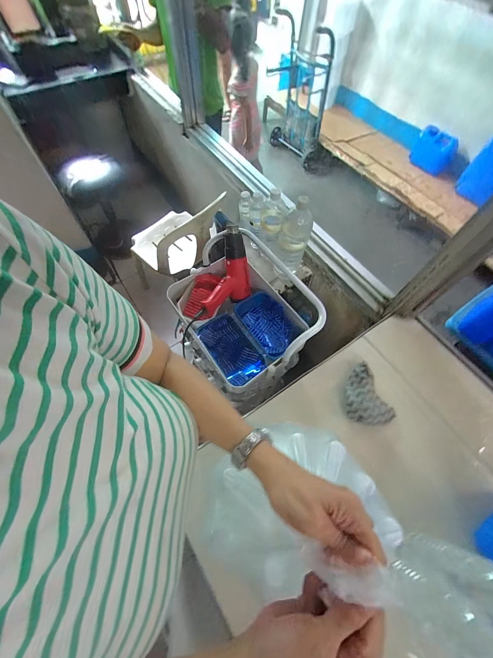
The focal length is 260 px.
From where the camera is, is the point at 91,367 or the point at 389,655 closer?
the point at 91,367

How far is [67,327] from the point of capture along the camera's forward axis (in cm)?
17.6

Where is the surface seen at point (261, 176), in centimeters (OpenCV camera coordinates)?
(6.8, -68.6, 117.1)

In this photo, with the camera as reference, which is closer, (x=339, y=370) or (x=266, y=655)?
(x=266, y=655)

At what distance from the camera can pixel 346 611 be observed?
188 millimetres

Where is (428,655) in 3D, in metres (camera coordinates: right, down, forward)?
(0.382, 0.684, 0.531)

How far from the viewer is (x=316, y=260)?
0.93m

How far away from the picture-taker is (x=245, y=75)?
162.2cm

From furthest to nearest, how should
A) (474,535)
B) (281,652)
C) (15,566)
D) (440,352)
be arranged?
(440,352), (474,535), (281,652), (15,566)

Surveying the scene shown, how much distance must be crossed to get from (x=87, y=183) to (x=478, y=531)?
7.404 feet

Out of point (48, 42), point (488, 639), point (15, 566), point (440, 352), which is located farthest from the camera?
point (48, 42)

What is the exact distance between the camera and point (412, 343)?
722 millimetres

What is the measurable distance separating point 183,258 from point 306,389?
3.886 feet

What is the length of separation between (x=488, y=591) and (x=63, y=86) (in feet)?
8.13

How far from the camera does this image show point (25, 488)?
0.469 feet

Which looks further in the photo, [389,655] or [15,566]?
[389,655]

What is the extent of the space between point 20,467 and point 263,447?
195 mm

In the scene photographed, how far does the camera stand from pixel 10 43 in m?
1.51

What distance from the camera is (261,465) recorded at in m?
0.25

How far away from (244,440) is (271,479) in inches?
1.82

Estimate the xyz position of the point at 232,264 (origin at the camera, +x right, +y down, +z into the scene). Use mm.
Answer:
(-43, -202, 810)

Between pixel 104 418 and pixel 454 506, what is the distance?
2.378ft

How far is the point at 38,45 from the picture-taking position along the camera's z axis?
1.48 m
